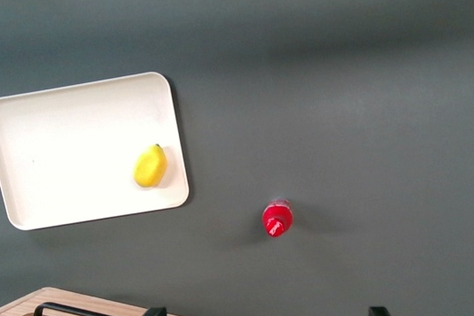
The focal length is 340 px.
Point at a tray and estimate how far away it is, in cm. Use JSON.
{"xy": [72, 142], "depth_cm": 68.1}
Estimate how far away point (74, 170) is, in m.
0.687
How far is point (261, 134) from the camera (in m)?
0.680
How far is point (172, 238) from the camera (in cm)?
70.3
